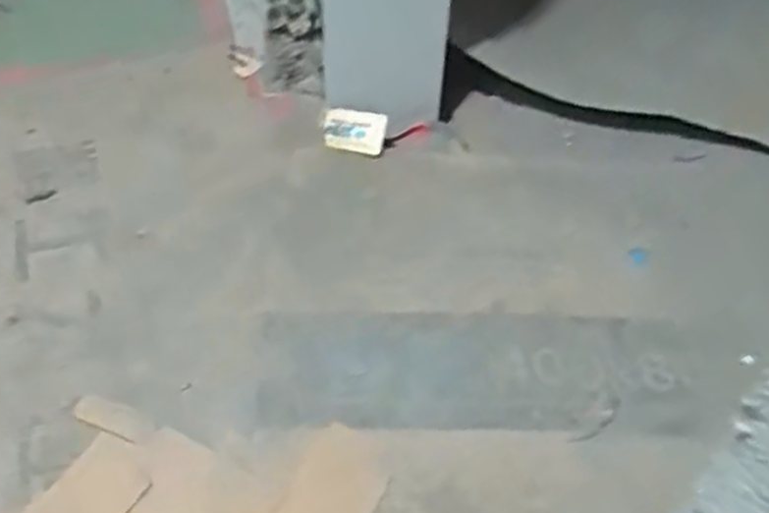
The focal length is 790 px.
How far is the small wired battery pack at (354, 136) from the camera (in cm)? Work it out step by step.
Edges: (322, 127), (385, 137)
True size ≈ 7.9 cm
Size in pixels = sqrt((385 - 322)^2 + (137 - 127)^2) = 64 px
Distance from the camera = focal length * true size / size in pixels = 790 * 7.9 / 64 = 97.5 cm
